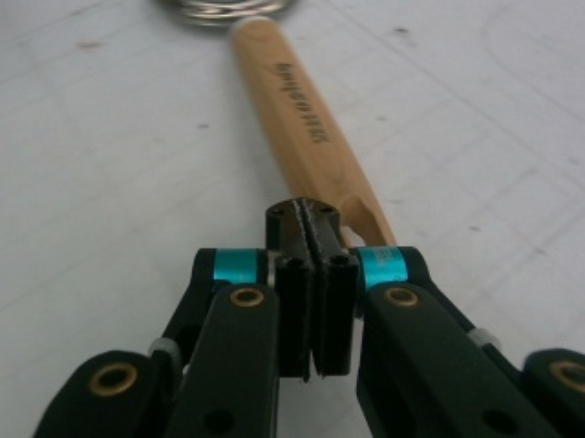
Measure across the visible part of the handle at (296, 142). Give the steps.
Actual span ≈ 2.2 cm
Opposite edges: (274, 155), (335, 123)
Span in the image = √((335 - 274)² + (155 - 123)²) = 69 px
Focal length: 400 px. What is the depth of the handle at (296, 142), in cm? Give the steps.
Distance = focal length × actual span / span in the image = 400 × 2.2 / 69 = 12.8 cm
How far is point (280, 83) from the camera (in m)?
0.136
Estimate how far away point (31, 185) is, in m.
0.139
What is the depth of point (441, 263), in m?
0.118
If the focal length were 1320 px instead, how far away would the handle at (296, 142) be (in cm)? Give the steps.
Distance = focal length × actual span / span in the image = 1320 × 2.2 / 69 = 42.1 cm
